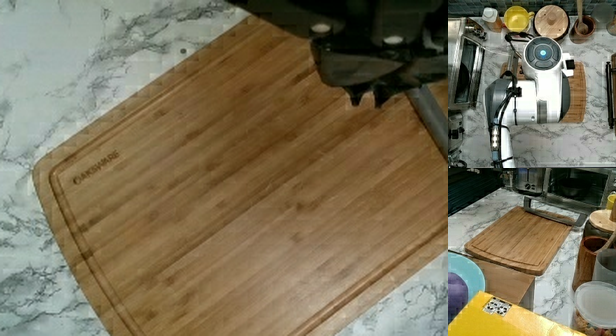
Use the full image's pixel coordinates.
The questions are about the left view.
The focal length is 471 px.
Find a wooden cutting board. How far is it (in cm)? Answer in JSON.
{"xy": [245, 213], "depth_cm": 43.8}
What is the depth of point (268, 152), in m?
0.45
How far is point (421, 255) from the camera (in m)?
0.42
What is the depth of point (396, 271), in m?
0.42
